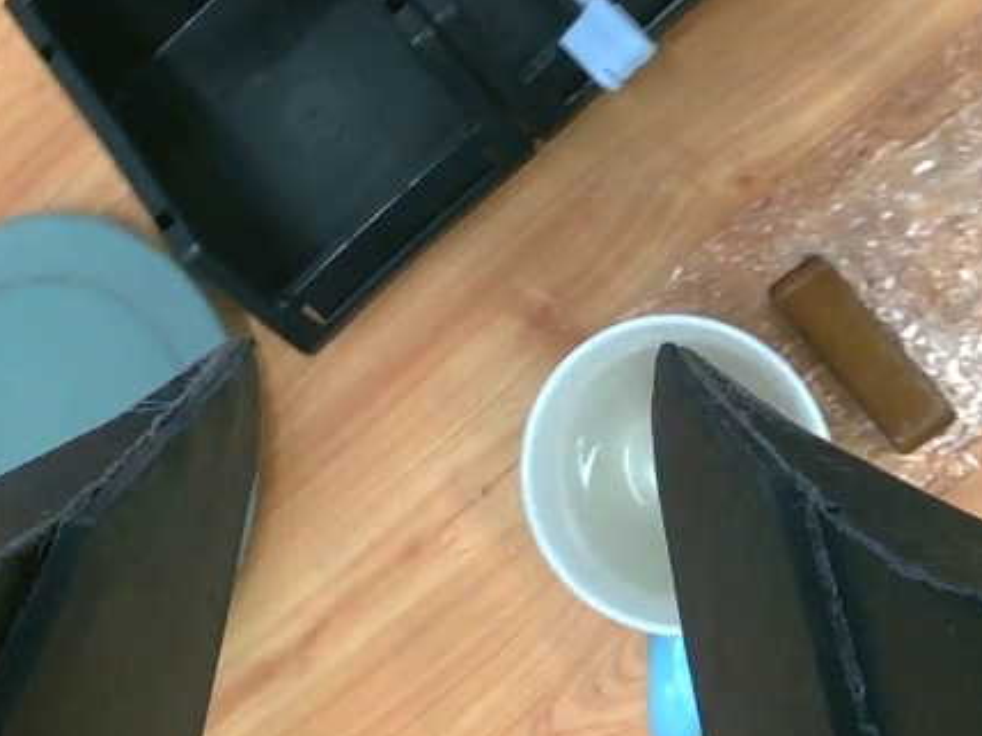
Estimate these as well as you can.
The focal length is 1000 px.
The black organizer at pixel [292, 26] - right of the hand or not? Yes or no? no
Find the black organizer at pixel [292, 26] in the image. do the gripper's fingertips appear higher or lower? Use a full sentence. In the image, the gripper's fingertips appear lower than the black organizer at pixel [292, 26].
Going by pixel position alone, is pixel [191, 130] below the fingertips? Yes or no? No.
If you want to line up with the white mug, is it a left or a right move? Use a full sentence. Horizontally, the white mug is offset from the gripper to the right.
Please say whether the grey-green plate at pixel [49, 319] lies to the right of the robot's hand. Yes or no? no
